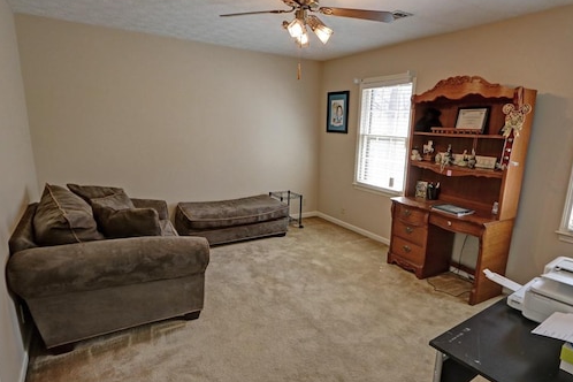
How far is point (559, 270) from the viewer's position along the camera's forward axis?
1.30 m

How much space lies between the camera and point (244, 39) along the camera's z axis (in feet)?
12.6

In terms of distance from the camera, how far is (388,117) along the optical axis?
4.04 metres

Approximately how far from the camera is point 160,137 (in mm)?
4087

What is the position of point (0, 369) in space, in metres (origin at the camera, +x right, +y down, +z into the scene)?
(-1.30, 0.82, 1.57)

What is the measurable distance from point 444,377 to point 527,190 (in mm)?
2206

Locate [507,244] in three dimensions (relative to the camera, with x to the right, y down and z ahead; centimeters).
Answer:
(197, 48, 280)

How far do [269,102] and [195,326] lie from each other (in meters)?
3.20

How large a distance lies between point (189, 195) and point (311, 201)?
1.95 meters

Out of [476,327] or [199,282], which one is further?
[199,282]

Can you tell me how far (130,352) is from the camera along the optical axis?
2.17 metres

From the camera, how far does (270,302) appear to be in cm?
278

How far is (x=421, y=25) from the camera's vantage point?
3024mm

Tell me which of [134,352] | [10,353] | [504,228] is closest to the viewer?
[10,353]

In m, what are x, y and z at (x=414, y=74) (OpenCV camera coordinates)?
(1.43, -1.29, 3.58)

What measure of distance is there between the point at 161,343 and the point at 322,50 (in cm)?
366

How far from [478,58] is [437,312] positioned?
2.33 metres

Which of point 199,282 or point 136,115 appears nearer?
point 199,282

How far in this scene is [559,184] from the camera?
97.6 inches

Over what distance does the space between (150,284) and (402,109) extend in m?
3.21

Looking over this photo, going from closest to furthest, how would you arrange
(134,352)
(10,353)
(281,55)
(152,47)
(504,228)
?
1. (10,353)
2. (134,352)
3. (504,228)
4. (152,47)
5. (281,55)

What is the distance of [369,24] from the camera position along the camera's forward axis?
119 inches

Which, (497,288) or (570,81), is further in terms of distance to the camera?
(497,288)
